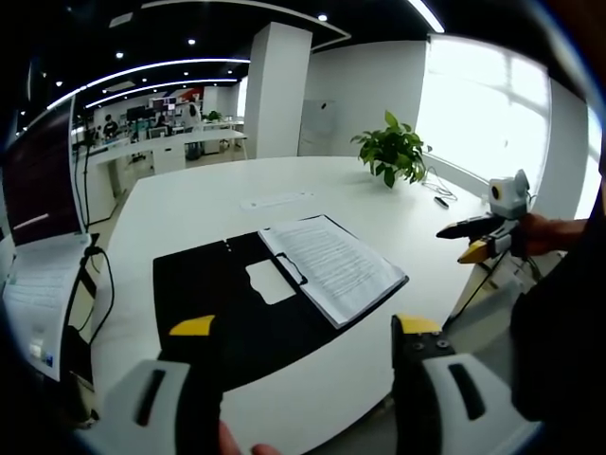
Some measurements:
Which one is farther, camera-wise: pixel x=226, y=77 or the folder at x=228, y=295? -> Pixel x=226, y=77
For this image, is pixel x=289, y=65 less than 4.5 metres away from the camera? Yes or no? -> Yes
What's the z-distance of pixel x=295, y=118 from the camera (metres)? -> 2.82 metres
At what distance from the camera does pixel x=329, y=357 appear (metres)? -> 0.25 metres
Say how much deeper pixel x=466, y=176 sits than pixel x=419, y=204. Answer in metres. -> 0.88 metres
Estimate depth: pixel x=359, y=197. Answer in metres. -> 0.78 metres
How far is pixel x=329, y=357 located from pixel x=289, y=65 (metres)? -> 3.23 metres
